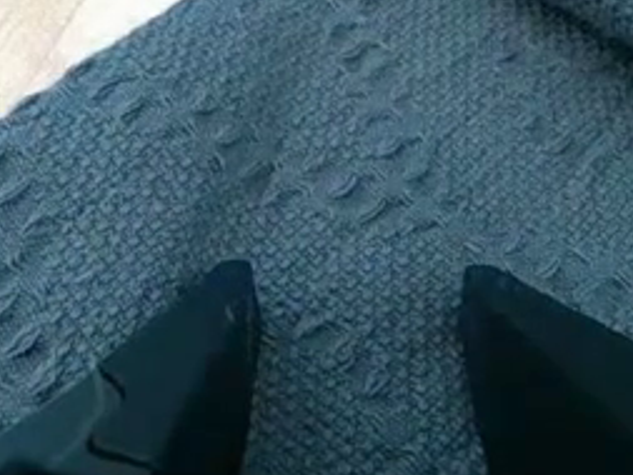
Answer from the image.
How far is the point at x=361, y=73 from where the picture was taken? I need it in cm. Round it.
14 centimeters.
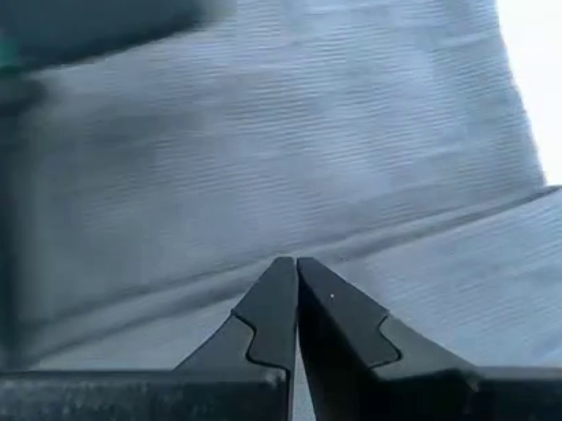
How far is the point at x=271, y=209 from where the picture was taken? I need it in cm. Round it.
16 centimeters.
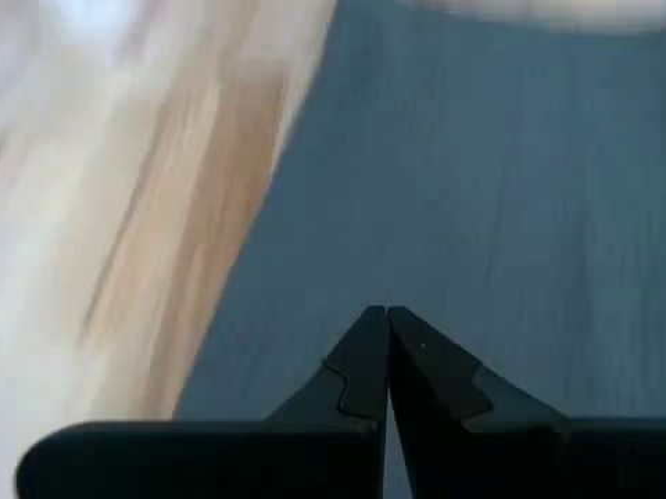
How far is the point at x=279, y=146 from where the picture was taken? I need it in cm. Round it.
23 centimeters.
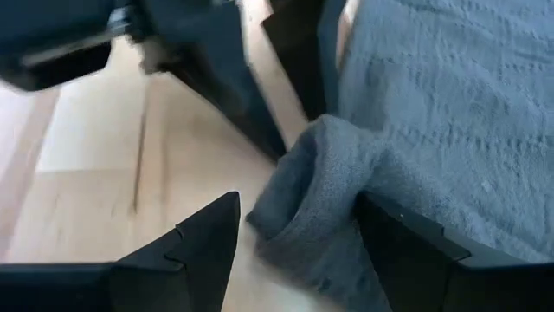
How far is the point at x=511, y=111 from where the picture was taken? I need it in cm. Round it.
16 centimeters.
